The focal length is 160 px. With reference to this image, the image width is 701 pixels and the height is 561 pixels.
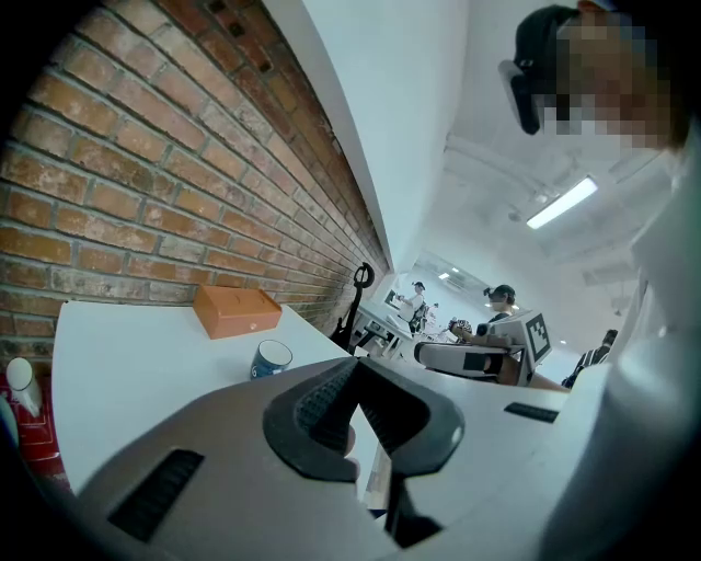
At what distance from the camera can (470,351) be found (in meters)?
0.145

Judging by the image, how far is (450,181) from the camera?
2279 mm

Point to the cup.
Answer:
(271, 359)

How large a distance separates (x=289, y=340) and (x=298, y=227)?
1.381 feet

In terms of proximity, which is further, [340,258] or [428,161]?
[428,161]

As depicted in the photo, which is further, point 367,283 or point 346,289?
point 346,289

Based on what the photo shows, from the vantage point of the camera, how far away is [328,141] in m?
0.484

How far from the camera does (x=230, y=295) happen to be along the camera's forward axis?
1.416 feet

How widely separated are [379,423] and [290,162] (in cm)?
59.8

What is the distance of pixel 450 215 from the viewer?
282.7cm

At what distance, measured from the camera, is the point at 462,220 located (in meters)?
2.760

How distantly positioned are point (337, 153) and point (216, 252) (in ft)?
1.813

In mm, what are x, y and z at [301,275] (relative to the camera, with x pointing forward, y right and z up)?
(796, -255, 18)

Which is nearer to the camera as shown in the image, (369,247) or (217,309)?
(217,309)

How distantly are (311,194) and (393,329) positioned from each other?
1.581 metres

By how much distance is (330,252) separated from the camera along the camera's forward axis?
925 mm

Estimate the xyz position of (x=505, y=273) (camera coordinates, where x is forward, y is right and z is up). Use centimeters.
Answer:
(256.1, 295.9, 11.4)

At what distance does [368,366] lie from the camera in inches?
3.69
